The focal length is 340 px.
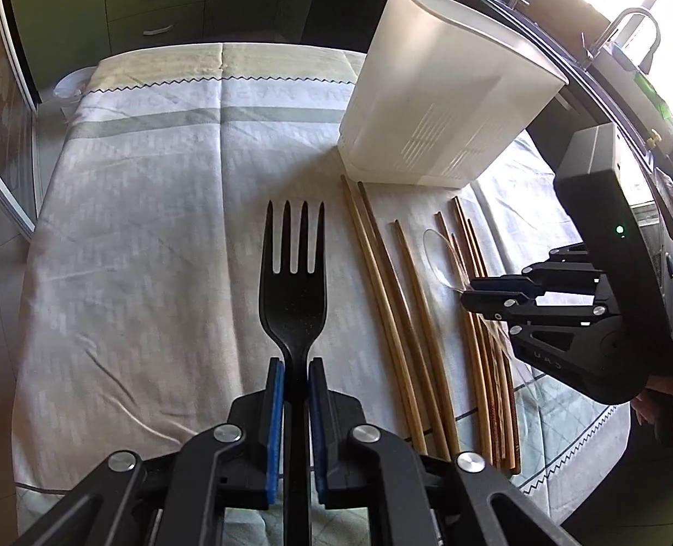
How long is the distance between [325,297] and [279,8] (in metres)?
1.898

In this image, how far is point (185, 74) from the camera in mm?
279

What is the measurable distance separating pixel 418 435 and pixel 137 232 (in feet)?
0.762

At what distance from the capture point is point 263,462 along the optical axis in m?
0.070

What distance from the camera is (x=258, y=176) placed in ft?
0.812

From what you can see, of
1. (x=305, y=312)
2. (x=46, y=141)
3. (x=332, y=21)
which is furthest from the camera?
(x=332, y=21)

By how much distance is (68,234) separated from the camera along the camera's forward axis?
0.594ft

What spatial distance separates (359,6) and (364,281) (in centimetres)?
130.9

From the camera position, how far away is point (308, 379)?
10.9 cm

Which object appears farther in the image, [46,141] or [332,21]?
[332,21]

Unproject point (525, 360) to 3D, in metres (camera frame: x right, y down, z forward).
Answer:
(0.102, 0.045, 0.156)

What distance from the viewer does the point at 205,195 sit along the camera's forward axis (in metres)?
0.226

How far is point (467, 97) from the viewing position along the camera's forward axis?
7.64 inches

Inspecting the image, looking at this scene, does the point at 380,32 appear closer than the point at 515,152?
Yes

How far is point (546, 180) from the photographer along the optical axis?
39.8 cm

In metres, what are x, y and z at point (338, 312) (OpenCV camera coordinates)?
(0.001, 0.026, 0.221)

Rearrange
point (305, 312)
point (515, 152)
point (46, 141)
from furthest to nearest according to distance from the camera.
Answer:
point (46, 141), point (515, 152), point (305, 312)

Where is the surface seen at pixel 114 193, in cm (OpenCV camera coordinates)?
(-16.1, -6.1, 20.5)

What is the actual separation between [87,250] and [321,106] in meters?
0.248

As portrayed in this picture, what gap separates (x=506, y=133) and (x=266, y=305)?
0.238 metres

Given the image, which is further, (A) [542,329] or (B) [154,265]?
(B) [154,265]

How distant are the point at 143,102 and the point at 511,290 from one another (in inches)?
13.64

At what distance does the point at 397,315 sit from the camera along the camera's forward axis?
23.4cm
